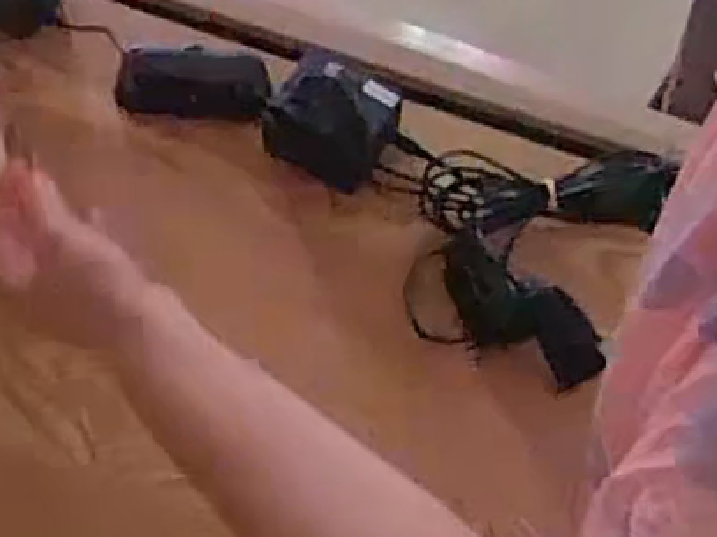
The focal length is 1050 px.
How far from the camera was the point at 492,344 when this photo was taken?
705mm

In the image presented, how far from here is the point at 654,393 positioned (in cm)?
40.3

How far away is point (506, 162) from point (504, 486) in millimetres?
227

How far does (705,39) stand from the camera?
4.159ft

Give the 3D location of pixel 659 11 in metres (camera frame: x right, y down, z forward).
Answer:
(0.466, -0.398, 1.621)

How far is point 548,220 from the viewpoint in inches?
28.61

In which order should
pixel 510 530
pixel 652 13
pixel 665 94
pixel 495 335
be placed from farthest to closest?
pixel 652 13 > pixel 665 94 > pixel 495 335 > pixel 510 530

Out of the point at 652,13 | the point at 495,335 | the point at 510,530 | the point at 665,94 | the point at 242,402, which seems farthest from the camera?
the point at 652,13

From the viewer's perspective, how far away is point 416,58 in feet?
2.70

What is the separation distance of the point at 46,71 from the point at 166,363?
0.33 metres

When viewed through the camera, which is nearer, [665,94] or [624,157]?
[624,157]

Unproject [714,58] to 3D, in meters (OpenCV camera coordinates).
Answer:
(0.430, -0.253, 1.263)

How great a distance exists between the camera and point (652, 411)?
395 millimetres

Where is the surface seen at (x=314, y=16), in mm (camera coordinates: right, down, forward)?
(-34, -195, 814)

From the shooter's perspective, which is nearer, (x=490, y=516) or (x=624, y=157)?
(x=490, y=516)

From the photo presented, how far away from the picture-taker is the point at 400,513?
457 mm

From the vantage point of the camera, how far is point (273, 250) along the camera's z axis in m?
0.71

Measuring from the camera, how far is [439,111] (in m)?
0.76

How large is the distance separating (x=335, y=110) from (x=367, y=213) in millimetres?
79

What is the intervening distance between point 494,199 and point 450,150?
1.82 inches

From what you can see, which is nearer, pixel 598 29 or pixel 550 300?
pixel 550 300

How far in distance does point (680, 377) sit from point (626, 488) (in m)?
0.04

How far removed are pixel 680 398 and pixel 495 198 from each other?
1.223ft
